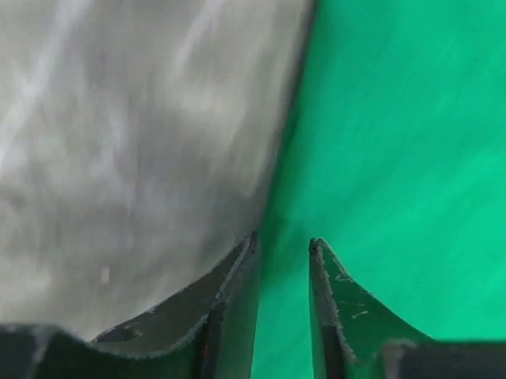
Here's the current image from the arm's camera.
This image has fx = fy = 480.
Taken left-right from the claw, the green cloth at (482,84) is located 8.2 cm right.
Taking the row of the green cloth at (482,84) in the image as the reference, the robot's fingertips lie below it.
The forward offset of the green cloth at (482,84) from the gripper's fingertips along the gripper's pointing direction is 8.6 cm.
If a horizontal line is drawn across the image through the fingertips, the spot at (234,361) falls below it.
